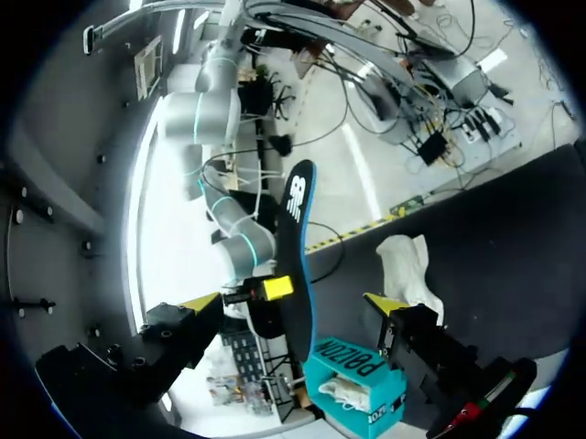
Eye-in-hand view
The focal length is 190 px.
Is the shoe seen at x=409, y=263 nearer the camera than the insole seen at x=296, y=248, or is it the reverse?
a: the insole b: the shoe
a
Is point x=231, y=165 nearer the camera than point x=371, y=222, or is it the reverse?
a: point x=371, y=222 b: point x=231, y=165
a
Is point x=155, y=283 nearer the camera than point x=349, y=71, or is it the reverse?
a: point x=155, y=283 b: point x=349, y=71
b
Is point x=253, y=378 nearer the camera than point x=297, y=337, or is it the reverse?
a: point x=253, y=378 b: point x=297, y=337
b
